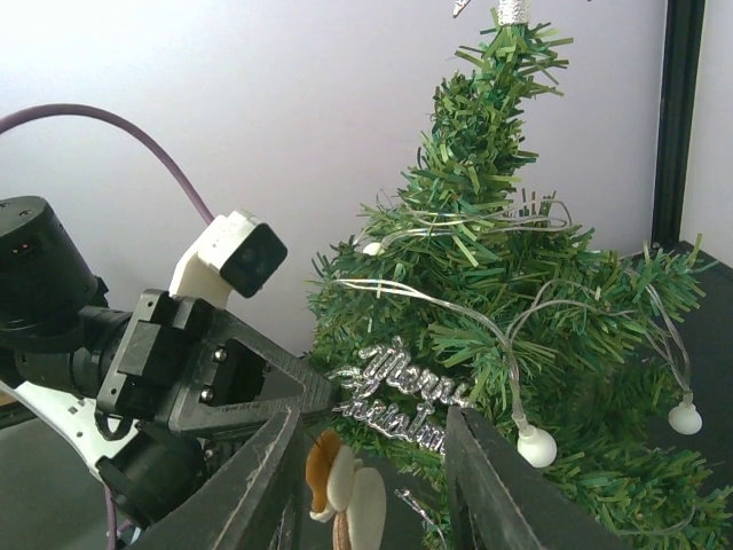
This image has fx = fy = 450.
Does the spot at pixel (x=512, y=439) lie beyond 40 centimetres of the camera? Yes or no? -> No.
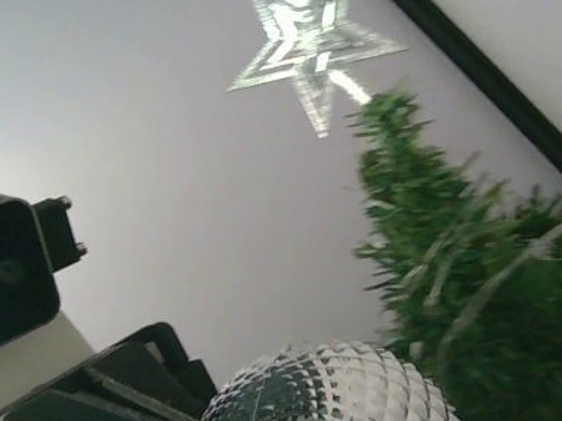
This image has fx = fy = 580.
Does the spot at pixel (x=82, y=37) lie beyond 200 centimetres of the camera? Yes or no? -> No.
